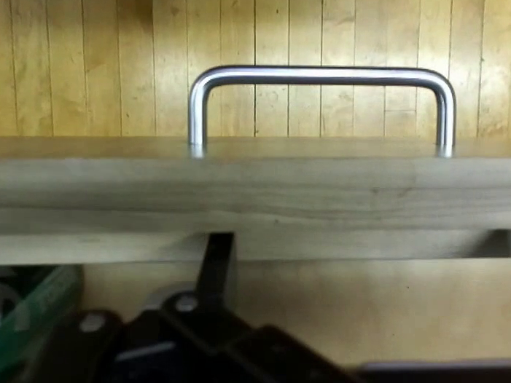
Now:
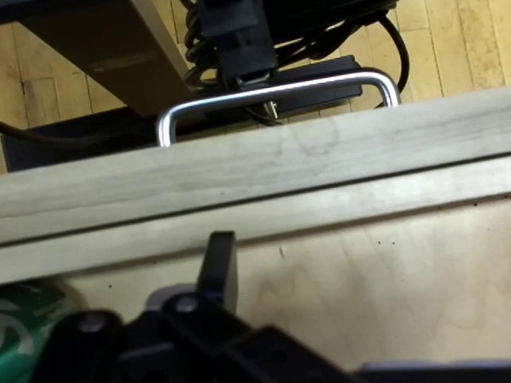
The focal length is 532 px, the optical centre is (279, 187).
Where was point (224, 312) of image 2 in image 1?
on the gripper
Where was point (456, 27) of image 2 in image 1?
out of view
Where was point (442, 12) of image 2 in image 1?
out of view
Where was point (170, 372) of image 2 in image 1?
on the gripper
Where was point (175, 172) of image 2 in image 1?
moved
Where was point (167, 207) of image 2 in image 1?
moved
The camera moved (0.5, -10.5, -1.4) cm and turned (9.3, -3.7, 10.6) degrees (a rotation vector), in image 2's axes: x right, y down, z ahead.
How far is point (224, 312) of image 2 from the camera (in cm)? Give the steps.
Same point in image 1: it moves with the camera, so can't triangulate
Depth ≈ 10.8 cm
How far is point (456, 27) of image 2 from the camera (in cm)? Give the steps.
Same point in image 1: out of view, so can't triangulate
Depth ≈ 98.7 cm
